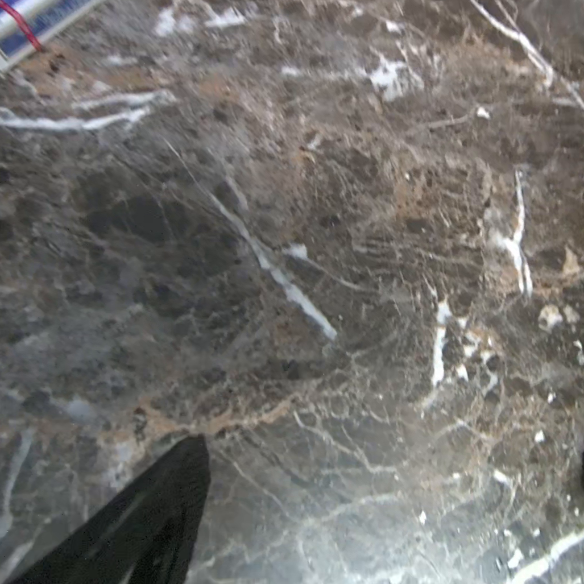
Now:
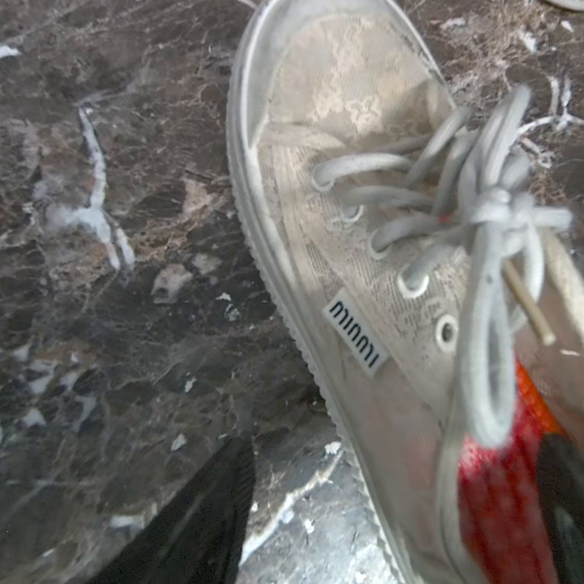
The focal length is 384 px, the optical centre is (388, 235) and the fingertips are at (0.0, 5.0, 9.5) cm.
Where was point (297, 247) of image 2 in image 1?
out of view
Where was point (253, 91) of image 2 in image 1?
out of view
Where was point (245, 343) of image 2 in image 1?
out of view
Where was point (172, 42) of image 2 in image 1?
[570, 150]
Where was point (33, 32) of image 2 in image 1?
[498, 107]
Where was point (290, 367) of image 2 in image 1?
out of view
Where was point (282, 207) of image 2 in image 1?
out of view
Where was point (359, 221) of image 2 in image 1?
out of view
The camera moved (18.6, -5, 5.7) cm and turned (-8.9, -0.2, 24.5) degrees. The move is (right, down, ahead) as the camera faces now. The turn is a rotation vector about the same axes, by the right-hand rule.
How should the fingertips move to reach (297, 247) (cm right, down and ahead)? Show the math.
Match in image 1: out of view, so can't triangulate
Depth ~ 12.6 cm
Right of the camera = (x - centre x) * depth / focal length = (297 - 388) * 12.6 / 384 = -3.0 cm
Down from the camera = (y - centre y) * depth / focal length = (247 - 235) * 12.6 / 384 = 0.4 cm
From the fingertips = (right, down, depth) - fingertips = (-3.0, 0.4, 12.6) - (0.0, 5.0, 9.5) = (-3.0, -4.6, 3.1) cm
Between the fingers? no
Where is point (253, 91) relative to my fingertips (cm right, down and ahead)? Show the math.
Match in image 1: out of view, so can't triangulate
Depth ~ 13.1 cm
Right of the camera ~ -4.6 cm
Down from the camera ~ -4.6 cm
From the fingertips = (right, down, depth) - fingertips = (-4.6, -4.6, 13.1) - (0.0, 5.0, 9.5) = (-4.6, -9.6, 3.6) cm
Between the fingers? no
